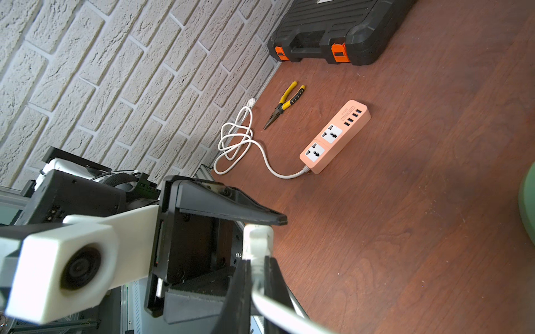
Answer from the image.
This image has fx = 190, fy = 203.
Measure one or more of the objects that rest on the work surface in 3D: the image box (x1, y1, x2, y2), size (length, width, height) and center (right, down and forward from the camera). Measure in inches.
1. orange power strip: [300, 100, 371, 174]; [6.2, 2.0, 1.3]; [5.8, -2.2, 16.0] in

